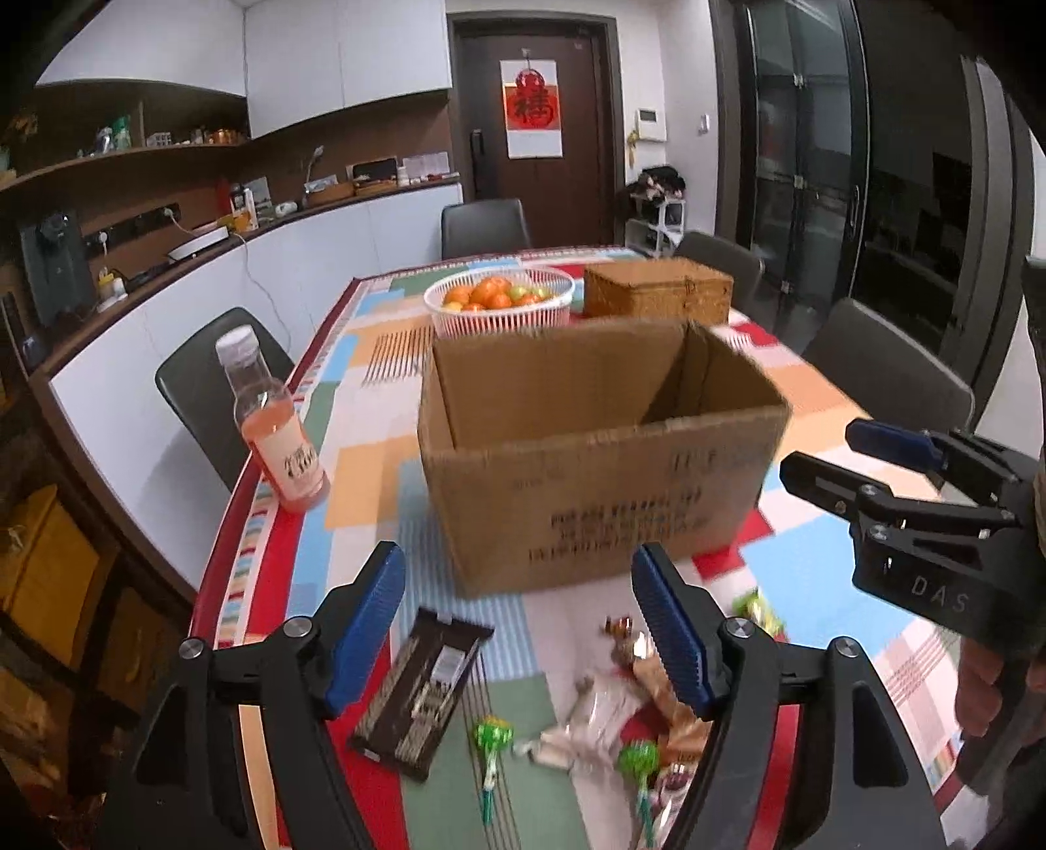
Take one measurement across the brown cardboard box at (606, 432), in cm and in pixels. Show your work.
True size ~ 20.5 cm
Edge pixels: (591, 320), (625, 574)
Size in the image = sqrt((625 - 591)**2 + (574 - 320)**2) = 256 px
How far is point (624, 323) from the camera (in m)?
0.32
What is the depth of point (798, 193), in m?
1.14
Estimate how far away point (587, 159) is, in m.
2.01
